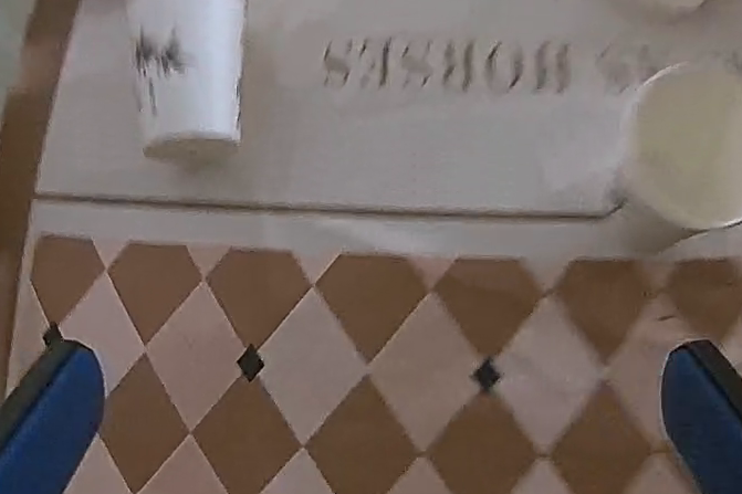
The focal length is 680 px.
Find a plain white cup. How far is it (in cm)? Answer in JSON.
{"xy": [186, 28], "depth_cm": 33.7}
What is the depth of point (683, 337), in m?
0.320
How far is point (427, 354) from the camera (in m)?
0.330
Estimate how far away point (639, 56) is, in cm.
37.8
